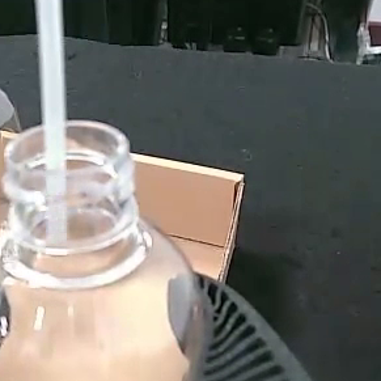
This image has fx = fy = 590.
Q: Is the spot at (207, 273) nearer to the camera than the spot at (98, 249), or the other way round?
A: the spot at (98, 249)
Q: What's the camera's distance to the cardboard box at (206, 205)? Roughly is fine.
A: 29 cm
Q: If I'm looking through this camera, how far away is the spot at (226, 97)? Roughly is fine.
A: 38 cm
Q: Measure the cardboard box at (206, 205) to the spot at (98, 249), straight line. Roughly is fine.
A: 19 cm
